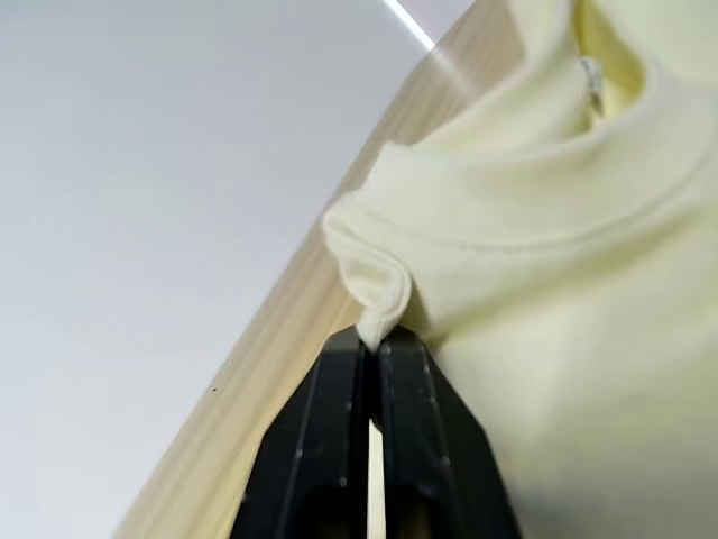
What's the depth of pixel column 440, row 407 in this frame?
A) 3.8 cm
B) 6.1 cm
B) 6.1 cm
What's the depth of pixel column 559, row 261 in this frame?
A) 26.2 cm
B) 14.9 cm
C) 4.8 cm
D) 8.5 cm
D) 8.5 cm
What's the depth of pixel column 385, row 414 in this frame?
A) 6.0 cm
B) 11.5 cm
A) 6.0 cm
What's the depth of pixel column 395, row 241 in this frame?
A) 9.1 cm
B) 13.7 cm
A) 9.1 cm
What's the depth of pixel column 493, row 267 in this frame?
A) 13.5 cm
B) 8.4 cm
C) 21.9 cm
B) 8.4 cm
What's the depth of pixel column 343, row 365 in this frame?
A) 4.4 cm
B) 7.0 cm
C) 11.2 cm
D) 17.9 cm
B) 7.0 cm
